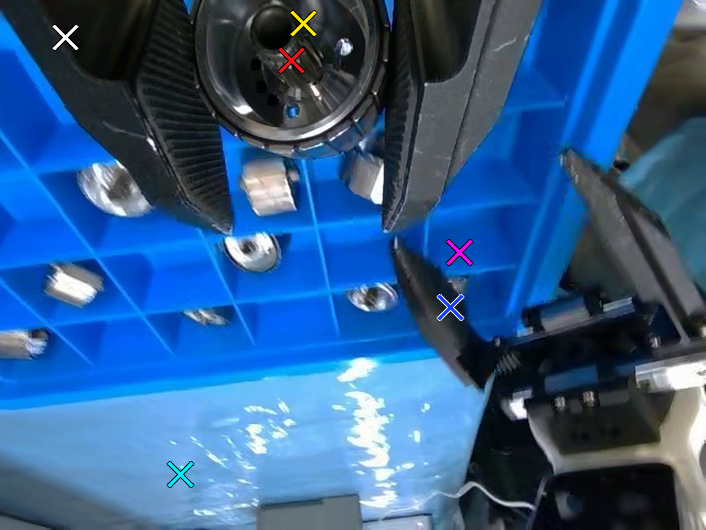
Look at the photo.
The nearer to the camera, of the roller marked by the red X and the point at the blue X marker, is the roller marked by the red X.
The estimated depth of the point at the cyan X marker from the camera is 0.599 metres.
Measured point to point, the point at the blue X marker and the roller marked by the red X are 0.124 metres apart.
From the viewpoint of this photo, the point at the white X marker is 0.053 metres away.
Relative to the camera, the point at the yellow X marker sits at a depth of 0.069 metres.
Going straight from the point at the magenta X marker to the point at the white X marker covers 0.222 metres.
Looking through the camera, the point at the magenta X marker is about 0.252 metres away.
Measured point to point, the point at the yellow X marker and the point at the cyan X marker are 0.673 metres apart.
